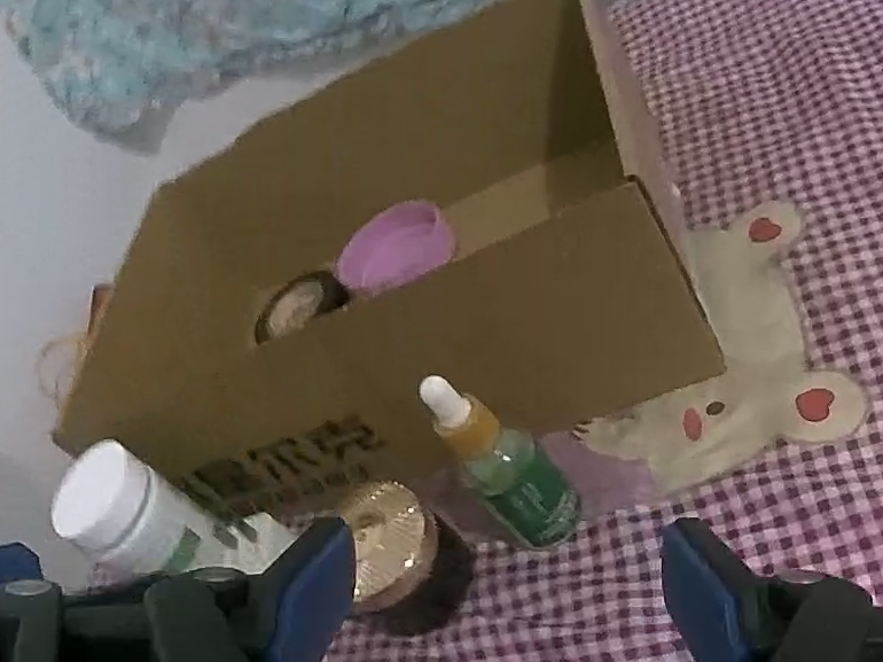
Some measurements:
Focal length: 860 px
Operator: To list the white-capped bottle at (140,515) after the purple lid when naming things across the image from one edge to the other, which edge, right or left, do you begin at?
a. left
b. right
Robot: b
Operator: Taking image rows numbered from the top, is the row of the purple lid minus the row of the white-capped bottle at (140,515) negative or positive?
a. negative
b. positive
Robot: a
Operator: One person says the white-capped bottle at (140,515) is left of the purple lid in the camera view; another says right. Which word did the correct person use: right or left?
a. left
b. right
Robot: a
Operator: If a ripple spread out evenly in all directions from the camera, which object would it pass second, the white-capped bottle at (140,515) or the purple lid?
a. the white-capped bottle
b. the purple lid
Robot: b
